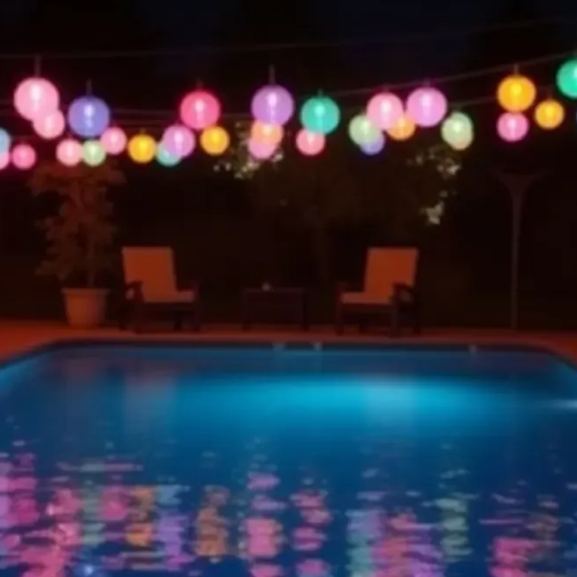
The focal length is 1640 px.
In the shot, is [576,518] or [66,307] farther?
[66,307]

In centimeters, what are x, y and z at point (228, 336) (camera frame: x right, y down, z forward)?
(-63, 50, 1694)

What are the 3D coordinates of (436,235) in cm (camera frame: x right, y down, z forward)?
(214, -77, 2377)

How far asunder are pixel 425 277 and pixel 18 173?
675 centimetres

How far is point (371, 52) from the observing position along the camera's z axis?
945 inches

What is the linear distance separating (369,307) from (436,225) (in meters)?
5.80

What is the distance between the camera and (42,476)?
8825mm

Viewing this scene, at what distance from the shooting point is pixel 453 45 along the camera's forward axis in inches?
1016

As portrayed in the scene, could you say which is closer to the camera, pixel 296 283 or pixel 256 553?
pixel 256 553

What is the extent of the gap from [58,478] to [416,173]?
13.1 metres

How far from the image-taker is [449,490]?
8.51 m

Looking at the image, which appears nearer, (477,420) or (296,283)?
(477,420)

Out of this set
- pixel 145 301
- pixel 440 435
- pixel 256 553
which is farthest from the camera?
pixel 145 301

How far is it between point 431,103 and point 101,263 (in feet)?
18.7

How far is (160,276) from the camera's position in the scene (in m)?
18.3

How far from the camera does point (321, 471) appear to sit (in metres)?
9.09

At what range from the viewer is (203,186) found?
24904 millimetres

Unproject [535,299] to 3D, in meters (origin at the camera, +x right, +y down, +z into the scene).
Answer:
(3.63, 0.17, 24.22)

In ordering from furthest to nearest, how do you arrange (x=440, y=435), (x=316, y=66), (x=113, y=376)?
(x=316, y=66), (x=113, y=376), (x=440, y=435)

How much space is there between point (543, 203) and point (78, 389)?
12.2 metres

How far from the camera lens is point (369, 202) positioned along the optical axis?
70.2 ft

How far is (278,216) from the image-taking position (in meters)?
23.7

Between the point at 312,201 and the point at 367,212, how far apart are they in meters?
0.74
